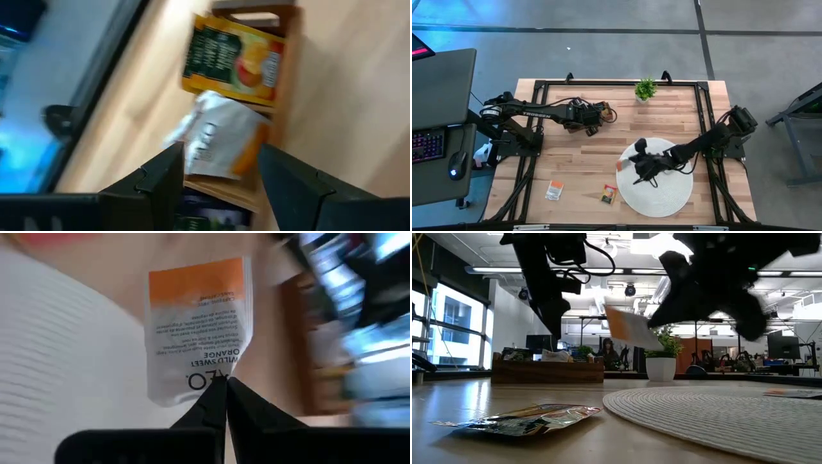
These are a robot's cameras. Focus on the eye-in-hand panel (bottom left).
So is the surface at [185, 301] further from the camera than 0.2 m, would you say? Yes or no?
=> No
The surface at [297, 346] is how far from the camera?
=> 0.357 m
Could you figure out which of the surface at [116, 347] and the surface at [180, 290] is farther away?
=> The surface at [116, 347]
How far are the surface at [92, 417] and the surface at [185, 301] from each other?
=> 0.103 m
